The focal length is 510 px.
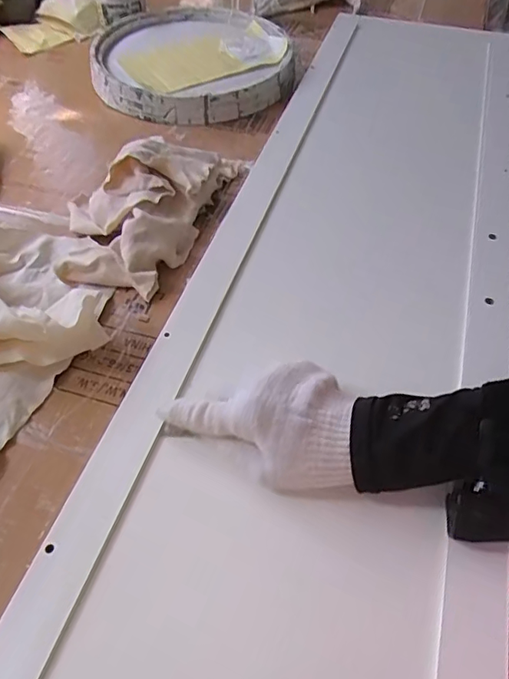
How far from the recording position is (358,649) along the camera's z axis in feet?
1.064

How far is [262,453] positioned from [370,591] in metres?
0.115

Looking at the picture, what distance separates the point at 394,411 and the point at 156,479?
179 millimetres

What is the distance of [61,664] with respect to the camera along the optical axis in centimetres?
31.5

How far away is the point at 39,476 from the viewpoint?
38.2 cm

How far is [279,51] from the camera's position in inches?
29.08

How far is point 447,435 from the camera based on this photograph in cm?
31.8

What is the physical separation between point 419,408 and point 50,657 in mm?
280

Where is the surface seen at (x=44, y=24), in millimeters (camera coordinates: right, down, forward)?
(-321, -483, 788)

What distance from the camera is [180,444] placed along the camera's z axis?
0.390 meters

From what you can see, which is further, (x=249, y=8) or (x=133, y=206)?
(x=249, y=8)

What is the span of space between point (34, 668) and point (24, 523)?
9.2cm

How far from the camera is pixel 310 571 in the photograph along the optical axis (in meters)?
0.348

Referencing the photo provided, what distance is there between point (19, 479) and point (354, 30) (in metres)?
0.818

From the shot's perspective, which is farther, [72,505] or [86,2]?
[86,2]

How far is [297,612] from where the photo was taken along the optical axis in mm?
339

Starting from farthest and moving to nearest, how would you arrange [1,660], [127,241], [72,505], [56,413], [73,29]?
[73,29] > [127,241] > [56,413] > [72,505] > [1,660]

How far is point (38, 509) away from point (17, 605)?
65mm

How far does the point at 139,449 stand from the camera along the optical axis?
379 millimetres

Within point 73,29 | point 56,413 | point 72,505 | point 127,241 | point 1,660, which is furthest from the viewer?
point 73,29

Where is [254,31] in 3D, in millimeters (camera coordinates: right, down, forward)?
(0, -464, 772)

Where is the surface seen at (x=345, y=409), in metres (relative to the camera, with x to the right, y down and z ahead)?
(0.063, 0.048, 0.355)

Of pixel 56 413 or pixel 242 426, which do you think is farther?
pixel 56 413
